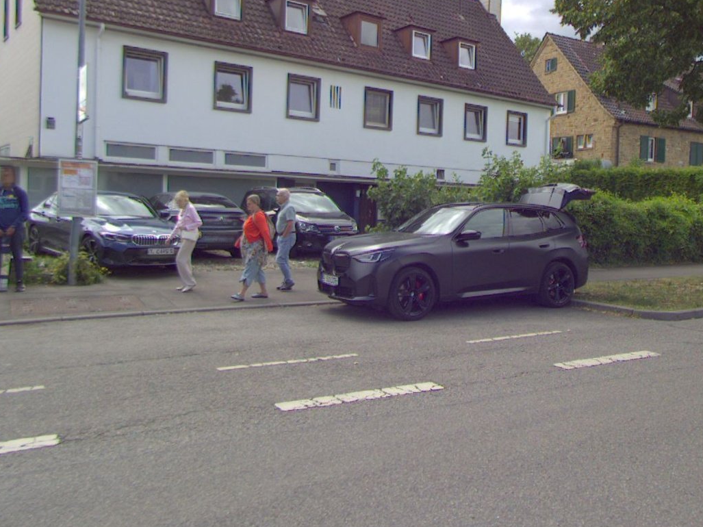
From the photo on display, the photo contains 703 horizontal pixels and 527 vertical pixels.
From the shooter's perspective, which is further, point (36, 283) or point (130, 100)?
point (130, 100)

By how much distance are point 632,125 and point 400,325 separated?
3357 cm

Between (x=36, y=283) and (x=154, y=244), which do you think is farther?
(x=154, y=244)

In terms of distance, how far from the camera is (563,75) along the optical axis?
129 feet

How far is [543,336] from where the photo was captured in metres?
7.97

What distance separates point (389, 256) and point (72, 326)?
13.2ft

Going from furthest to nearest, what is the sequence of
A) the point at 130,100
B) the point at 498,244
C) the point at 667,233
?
the point at 130,100, the point at 667,233, the point at 498,244

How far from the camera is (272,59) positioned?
876 inches

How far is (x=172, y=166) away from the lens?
20321 mm

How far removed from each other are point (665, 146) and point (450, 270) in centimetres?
3432

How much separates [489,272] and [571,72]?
32577 mm

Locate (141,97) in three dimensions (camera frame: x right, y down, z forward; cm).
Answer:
(-607, -468, 2012)

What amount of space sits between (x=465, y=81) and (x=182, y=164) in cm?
1212

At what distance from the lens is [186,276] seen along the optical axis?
11.6 metres

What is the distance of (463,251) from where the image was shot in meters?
9.98

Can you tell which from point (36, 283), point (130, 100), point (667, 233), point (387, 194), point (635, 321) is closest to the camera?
point (635, 321)

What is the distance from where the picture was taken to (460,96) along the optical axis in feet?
88.4

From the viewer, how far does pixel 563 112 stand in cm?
3957

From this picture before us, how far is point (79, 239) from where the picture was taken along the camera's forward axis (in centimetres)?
1262

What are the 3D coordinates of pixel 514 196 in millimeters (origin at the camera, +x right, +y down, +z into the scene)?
(3854, -1517, 15518)

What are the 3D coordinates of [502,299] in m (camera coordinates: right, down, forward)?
(2.55, 0.58, 11.25)

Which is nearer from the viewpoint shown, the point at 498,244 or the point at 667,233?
the point at 498,244

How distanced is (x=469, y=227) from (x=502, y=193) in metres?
6.43
